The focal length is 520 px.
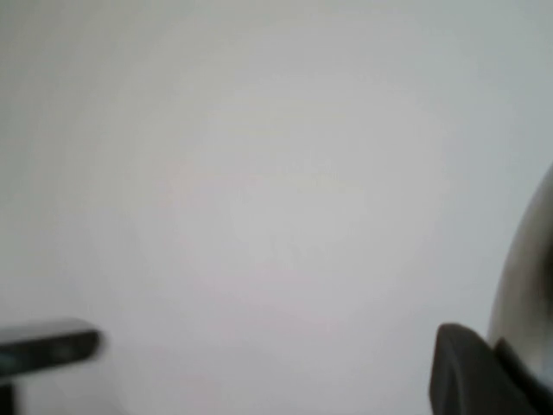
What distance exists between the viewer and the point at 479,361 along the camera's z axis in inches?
3.75

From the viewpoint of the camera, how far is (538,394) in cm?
9.7
